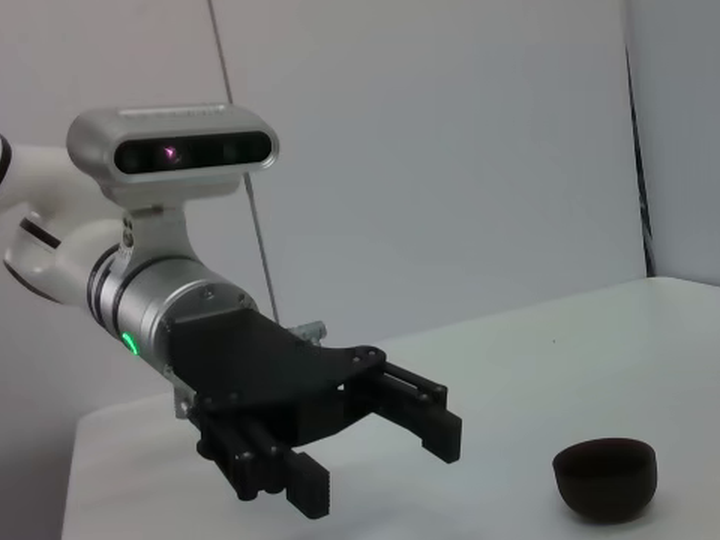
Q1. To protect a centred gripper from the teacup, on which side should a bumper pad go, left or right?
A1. right

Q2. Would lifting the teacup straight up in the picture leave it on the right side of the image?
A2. yes

